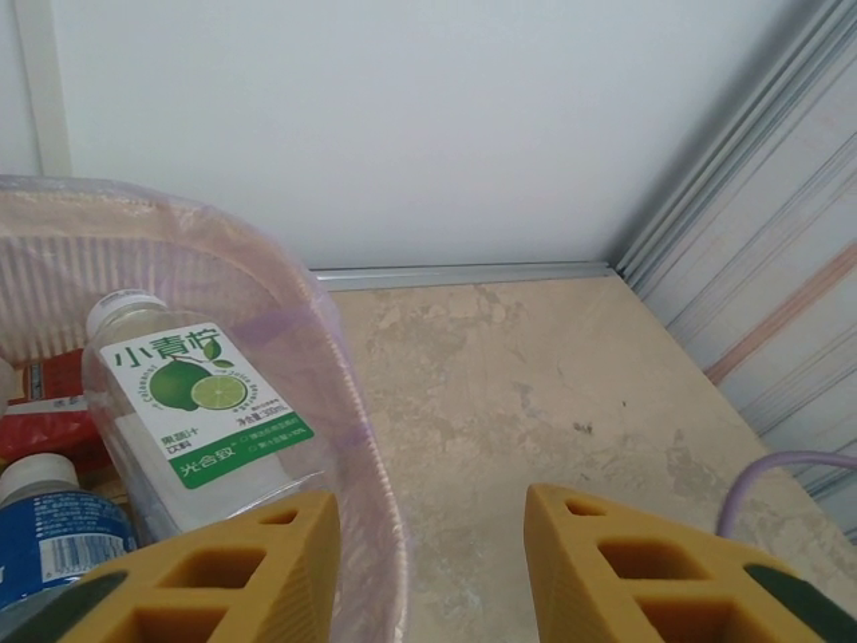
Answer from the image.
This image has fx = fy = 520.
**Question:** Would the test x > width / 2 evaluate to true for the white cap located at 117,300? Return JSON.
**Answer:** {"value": "no"}

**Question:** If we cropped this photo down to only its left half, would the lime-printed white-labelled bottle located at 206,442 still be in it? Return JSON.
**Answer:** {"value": "yes"}

